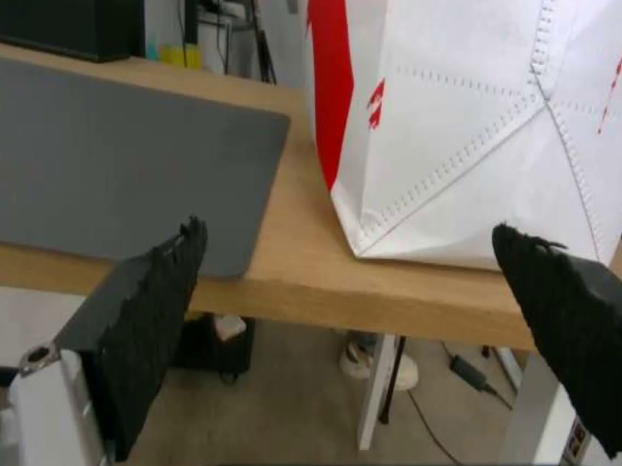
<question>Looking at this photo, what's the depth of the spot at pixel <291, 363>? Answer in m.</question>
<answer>I'd estimate 1.298 meters.</answer>
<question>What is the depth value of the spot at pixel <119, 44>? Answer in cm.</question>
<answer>The camera is 70.2 centimeters from the spot at pixel <119, 44>.</answer>
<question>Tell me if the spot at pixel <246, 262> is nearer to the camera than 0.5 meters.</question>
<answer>yes</answer>
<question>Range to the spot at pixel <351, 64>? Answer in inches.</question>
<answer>About 8.9 inches from the camera.</answer>
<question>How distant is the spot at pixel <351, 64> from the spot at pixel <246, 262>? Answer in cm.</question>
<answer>Approximately 11.5 centimeters.</answer>
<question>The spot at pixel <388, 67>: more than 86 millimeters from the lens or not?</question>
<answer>yes</answer>
